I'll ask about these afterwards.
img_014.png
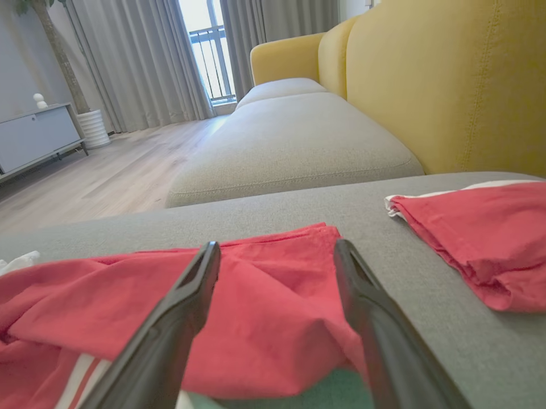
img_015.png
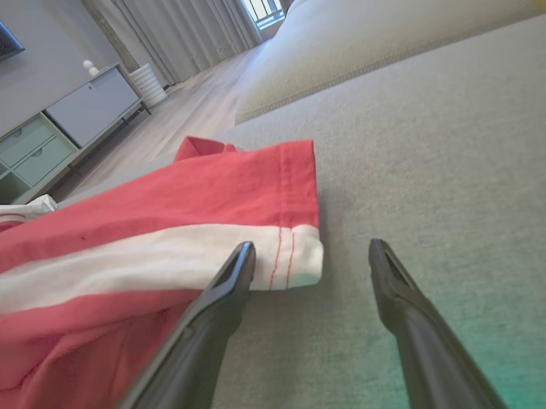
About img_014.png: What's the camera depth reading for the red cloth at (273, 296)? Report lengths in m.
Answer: Judging by eye, the red cloth at (273, 296) is 0.15 m from the camera.
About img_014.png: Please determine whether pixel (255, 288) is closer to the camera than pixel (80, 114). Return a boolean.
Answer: true
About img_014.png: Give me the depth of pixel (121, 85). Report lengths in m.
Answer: The z-distance from the camera to pixel (121, 85) is 3.54 m.
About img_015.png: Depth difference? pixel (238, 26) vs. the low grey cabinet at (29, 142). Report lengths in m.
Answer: The front-to-back separation from the low grey cabinet at (29, 142) back to pixel (238, 26) is 1.40 m.
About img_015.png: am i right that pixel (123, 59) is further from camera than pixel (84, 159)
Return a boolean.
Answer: true
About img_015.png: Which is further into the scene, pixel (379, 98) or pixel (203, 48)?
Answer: Of pixel (379, 98) and pixel (203, 48), the more distant from the viewpoint is pixel (203, 48).
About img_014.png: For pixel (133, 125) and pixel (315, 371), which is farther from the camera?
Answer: Of pixel (133, 125) and pixel (315, 371), the more distant from the viewpoint is pixel (133, 125).
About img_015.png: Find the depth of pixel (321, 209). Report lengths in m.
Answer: Relative to the camera, pixel (321, 209) sits at a depth of 0.16 m.
